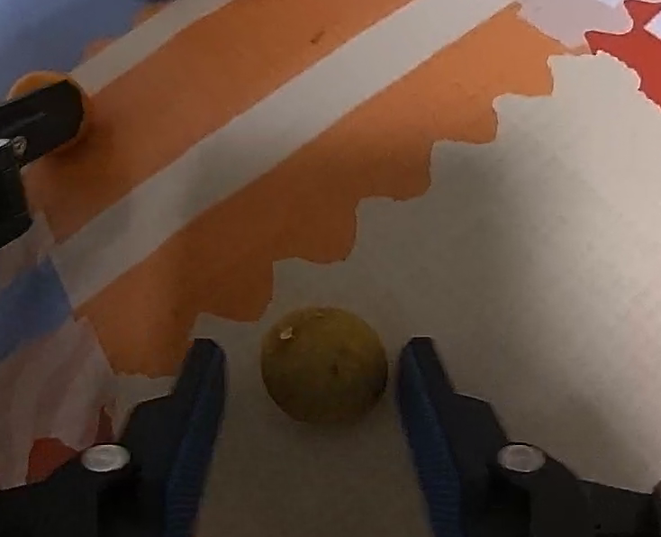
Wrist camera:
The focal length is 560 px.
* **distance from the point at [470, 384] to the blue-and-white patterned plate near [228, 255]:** blue-and-white patterned plate not found
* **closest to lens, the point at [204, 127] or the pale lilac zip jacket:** not in the image
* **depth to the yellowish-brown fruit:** 11.4cm
